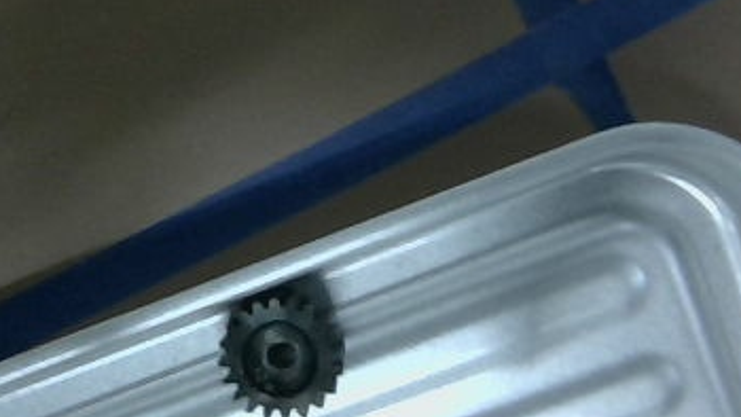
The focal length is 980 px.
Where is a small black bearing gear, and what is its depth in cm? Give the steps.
Position in the image: (280, 358)
Edge pixels: (221, 358), (341, 358)
Apparent size = 341 − 221 = 120 px
Real size ≈ 2.1 cm
Depth = focal length × real size / apparent size = 980 × 2.1 / 120 = 17.1 cm
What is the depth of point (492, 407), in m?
0.179
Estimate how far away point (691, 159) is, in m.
0.166
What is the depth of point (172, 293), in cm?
18.0
